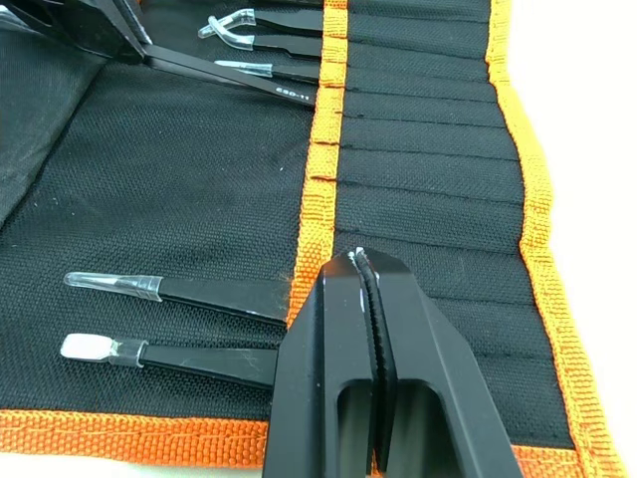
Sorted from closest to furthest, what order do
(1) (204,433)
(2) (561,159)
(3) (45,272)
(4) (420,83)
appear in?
(1) (204,433), (3) (45,272), (2) (561,159), (4) (420,83)

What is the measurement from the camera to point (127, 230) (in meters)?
0.110

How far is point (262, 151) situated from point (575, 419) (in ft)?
0.358

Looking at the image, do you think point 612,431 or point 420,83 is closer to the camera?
point 612,431

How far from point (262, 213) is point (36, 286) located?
0.200 feet

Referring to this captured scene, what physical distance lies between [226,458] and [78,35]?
13.5 centimetres

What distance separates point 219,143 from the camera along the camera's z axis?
0.426ft

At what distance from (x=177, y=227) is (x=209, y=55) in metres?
0.075

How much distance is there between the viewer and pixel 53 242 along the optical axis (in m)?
0.108

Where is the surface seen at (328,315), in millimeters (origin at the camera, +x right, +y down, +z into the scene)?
(2, 13, 67)

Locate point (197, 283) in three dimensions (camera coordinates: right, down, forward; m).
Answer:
(-0.031, 0.012, 0.102)

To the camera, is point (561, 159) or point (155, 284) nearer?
point (155, 284)

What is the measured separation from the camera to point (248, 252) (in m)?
0.108

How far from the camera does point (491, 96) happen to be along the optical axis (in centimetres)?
14.9

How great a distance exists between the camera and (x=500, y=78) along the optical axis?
0.148 m

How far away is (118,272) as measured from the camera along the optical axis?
10.4 cm

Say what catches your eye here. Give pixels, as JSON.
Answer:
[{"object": "orange band", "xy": [324, 169]}]

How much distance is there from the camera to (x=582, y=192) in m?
0.117
